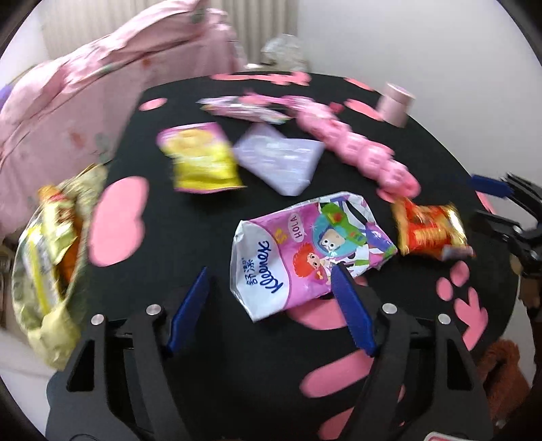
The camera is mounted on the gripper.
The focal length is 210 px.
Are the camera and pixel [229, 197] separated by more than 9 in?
No
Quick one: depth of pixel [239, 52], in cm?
Approx. 45.6 cm
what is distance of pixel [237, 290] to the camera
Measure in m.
Approx. 0.112 m
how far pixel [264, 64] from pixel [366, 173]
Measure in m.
Approx. 2.288 m
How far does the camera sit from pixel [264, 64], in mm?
Approx. 1819 mm
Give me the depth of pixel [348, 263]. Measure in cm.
Approx. 12.7 cm
